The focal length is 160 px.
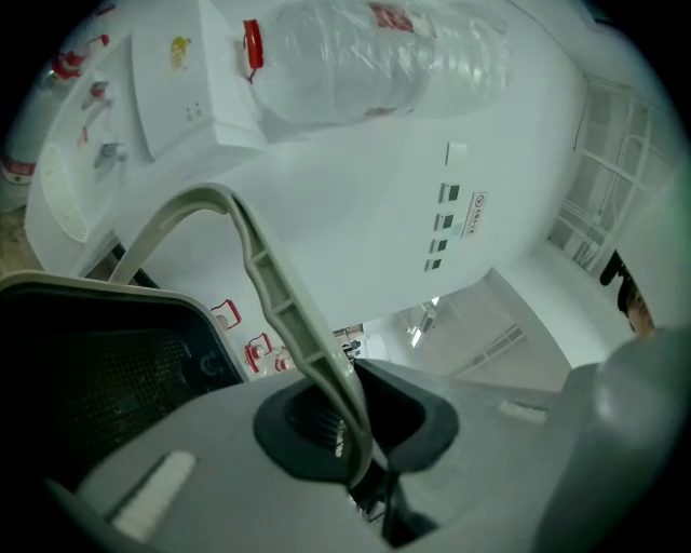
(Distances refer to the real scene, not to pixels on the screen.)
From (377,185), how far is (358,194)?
0.068m

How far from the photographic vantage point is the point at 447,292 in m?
1.025

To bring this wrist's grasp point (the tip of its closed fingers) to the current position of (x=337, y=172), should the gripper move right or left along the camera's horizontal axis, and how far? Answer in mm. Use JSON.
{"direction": "left", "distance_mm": 38}

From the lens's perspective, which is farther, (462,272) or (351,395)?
(462,272)

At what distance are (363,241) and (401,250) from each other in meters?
0.186

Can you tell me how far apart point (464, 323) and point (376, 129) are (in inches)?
130.44

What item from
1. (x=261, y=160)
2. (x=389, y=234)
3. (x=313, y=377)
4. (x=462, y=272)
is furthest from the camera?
(x=462, y=272)

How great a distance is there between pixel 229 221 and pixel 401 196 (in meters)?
0.584

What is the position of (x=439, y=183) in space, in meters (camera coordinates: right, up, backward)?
(0.337, 0.349, -0.499)

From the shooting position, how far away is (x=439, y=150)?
1.368ft

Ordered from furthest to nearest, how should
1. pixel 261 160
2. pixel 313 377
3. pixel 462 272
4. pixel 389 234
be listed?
pixel 462 272 → pixel 389 234 → pixel 261 160 → pixel 313 377

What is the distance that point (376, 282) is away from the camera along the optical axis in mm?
793

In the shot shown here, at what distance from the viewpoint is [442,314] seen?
3.239 meters

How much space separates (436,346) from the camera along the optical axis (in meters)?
3.486

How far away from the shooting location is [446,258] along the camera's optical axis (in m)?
0.784

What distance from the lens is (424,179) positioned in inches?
19.10

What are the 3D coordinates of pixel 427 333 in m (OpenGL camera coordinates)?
(2.023, -1.404, -3.800)

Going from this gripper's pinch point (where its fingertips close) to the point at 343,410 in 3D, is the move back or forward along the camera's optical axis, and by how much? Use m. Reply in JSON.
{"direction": "back", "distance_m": 0.036}

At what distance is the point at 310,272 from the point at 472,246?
0.867 m

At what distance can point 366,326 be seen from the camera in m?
4.672

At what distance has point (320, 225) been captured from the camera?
0.534 m

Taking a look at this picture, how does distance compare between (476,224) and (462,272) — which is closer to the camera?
(476,224)

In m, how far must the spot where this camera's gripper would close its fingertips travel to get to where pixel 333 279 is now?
0.614

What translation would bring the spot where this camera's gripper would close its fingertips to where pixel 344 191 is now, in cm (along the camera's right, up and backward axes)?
(-1.7, 32.5, -36.4)

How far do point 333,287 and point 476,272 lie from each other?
983 millimetres

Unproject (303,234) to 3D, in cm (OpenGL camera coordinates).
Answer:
(-15.2, 15.1, -54.4)

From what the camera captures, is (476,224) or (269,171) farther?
(476,224)
